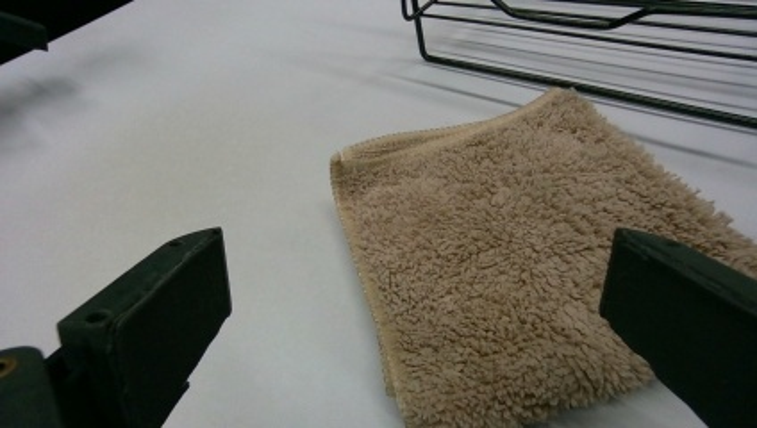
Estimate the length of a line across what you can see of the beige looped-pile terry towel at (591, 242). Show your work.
True size ≈ 13.4 cm
Endpoints: (371, 304), (713, 208)
Apparent size = √((713 - 371)² + (304 - 208)²) = 355 px
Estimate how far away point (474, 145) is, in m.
0.19
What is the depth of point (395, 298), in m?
0.15
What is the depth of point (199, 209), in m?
0.23
